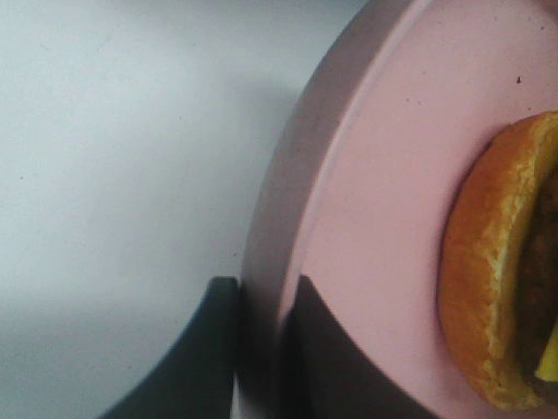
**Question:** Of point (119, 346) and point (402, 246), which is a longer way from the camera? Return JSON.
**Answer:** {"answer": "point (119, 346)"}

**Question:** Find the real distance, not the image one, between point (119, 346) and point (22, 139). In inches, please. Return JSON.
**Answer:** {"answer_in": 3.9}

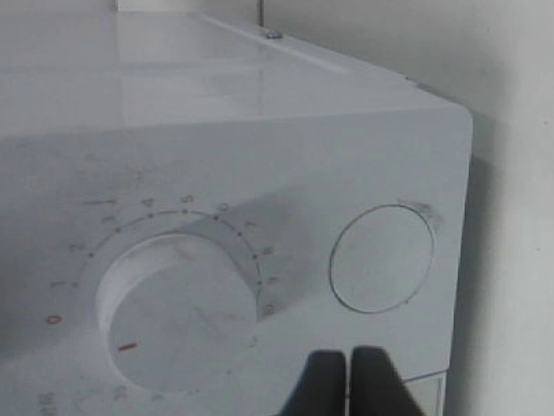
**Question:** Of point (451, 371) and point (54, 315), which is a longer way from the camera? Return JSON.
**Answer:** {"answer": "point (451, 371)"}

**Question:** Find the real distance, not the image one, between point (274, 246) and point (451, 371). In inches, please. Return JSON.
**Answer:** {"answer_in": 4.2}

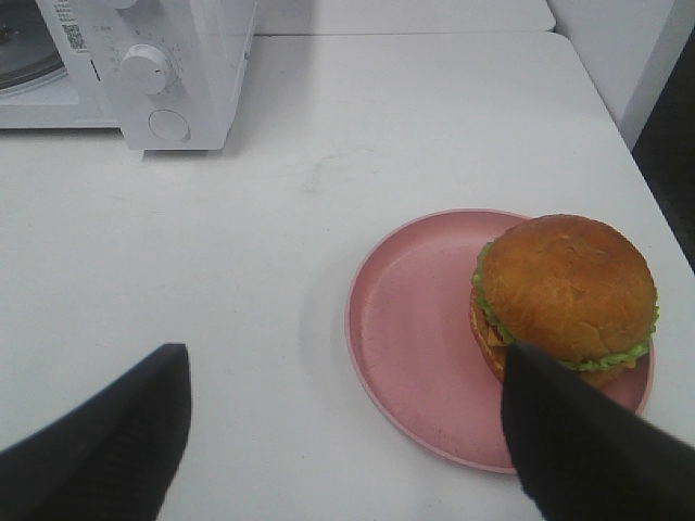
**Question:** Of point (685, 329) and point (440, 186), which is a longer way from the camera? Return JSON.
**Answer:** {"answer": "point (440, 186)"}

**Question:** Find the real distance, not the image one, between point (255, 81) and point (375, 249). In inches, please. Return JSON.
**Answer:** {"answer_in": 12.2}

